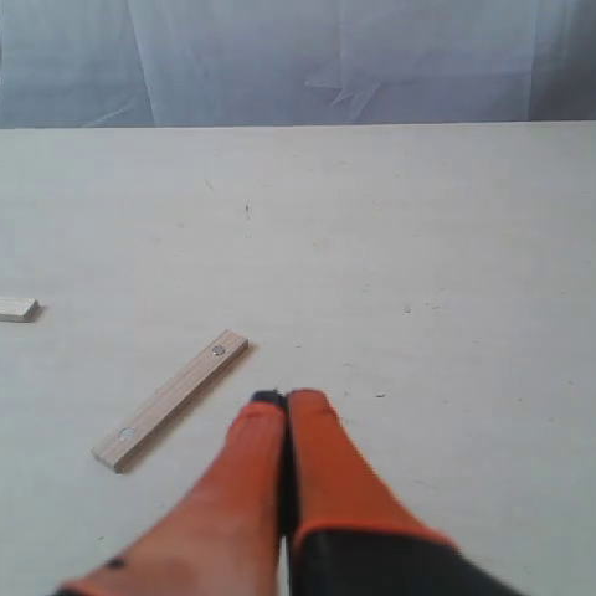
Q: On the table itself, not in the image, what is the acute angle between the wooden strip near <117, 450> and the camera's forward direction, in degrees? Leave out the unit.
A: 35
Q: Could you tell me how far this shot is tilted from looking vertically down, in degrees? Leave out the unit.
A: 53
